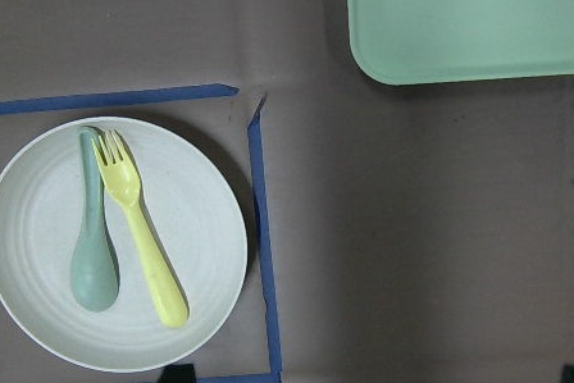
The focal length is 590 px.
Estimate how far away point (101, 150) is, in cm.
45.0
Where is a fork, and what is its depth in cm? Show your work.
Location: (117, 168)
Opposite edges: (104, 135), (176, 326)
Size in the image = √((176 - 104)² + (326 - 135)²) = 204 px
Physical size ≈ 16.0 cm
Distance from the camera = focal length × physical size / size in the image = 590 × 16.0 / 204 = 46.3 cm
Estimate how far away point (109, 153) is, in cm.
45.2
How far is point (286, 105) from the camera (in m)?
0.452
